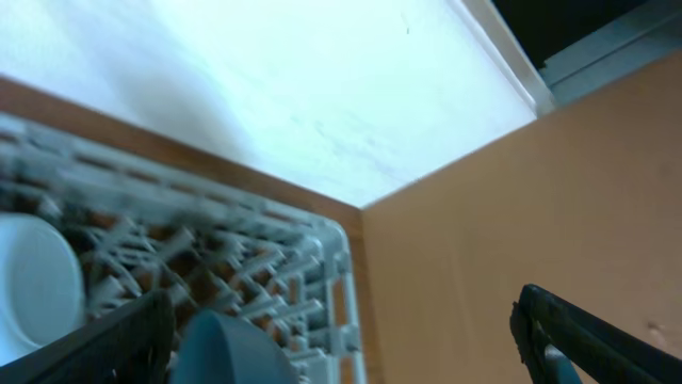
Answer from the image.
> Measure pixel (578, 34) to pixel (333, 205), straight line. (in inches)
I'd say 18.5 inches.
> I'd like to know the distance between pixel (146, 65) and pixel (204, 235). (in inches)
About 7.8 inches, straight-line.
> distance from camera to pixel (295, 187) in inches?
Depth: 24.0 inches.
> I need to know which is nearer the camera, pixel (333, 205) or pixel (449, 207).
Pixel (449, 207) is the nearer one.
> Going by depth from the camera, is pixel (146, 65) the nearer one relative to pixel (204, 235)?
yes
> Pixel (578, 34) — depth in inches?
Pixel (578, 34) sits about 19.6 inches away.
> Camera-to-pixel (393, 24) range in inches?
13.7 inches from the camera.
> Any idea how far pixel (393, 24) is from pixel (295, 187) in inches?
I get 13.2 inches.
